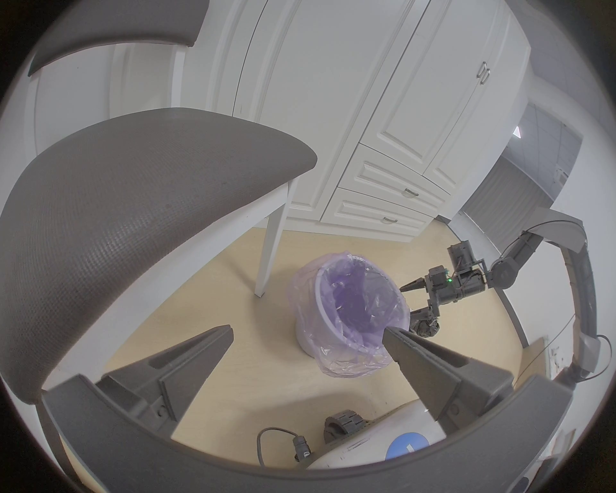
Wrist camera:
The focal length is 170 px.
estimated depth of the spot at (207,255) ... 141 millimetres
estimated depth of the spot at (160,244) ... 62 millimetres
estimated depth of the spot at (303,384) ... 365 millimetres
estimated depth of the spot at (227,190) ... 92 millimetres
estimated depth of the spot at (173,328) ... 334 millimetres
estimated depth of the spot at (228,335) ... 86 millimetres
